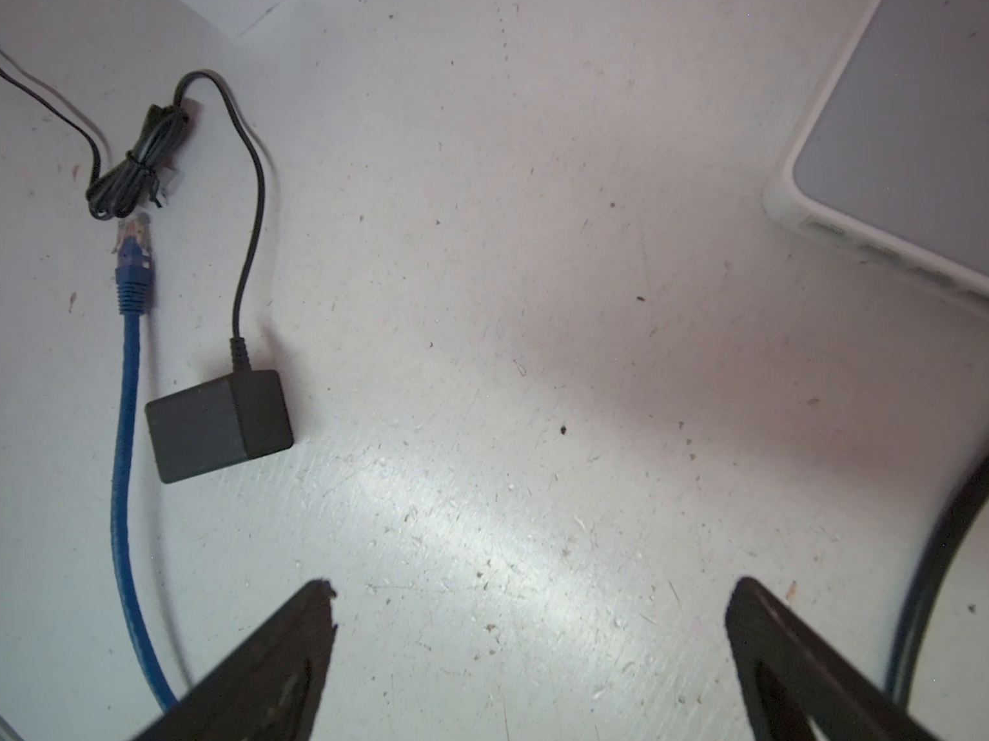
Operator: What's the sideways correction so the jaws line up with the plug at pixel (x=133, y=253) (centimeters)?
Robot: left 18.6 cm
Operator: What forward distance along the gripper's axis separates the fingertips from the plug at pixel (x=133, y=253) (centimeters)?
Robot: roughly 14.9 cm
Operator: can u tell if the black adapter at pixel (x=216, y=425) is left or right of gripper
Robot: left
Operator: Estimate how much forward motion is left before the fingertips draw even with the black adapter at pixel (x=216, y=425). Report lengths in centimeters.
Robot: roughly 8.6 cm
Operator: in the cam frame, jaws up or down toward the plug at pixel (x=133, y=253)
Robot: up
